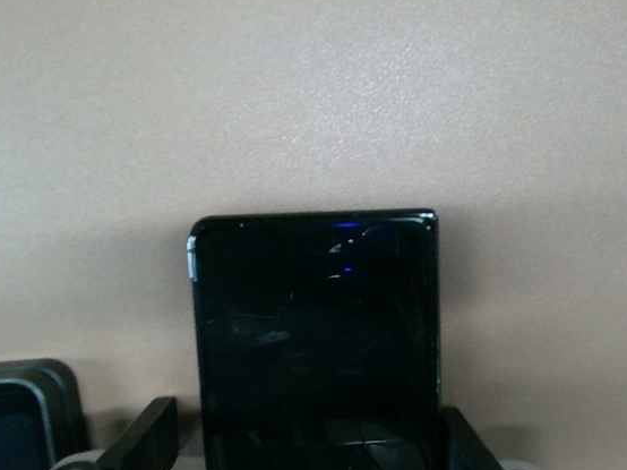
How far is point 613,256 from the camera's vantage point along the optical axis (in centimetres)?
12.6

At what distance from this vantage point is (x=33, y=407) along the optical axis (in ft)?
0.432

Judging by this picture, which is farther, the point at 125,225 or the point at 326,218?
the point at 125,225

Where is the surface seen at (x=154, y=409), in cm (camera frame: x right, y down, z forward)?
(-5.1, 5.6, 14.0)

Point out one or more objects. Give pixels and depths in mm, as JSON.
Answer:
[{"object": "black flip phone", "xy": [315, 353], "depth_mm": 119}]

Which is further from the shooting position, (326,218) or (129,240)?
(129,240)

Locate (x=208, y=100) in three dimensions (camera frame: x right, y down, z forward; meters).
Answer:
(-0.031, -0.040, 0.131)

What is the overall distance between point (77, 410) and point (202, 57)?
0.386 feet

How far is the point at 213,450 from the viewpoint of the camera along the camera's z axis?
0.124 m

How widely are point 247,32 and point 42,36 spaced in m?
0.061

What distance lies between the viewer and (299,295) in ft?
0.385

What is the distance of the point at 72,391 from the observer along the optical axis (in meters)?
0.142

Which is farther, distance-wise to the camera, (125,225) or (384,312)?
(125,225)

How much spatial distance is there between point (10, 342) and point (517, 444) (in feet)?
0.548

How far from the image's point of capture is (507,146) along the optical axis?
0.125m

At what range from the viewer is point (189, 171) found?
134 millimetres

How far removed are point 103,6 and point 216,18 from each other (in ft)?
0.109

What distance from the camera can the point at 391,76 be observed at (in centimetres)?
12.6
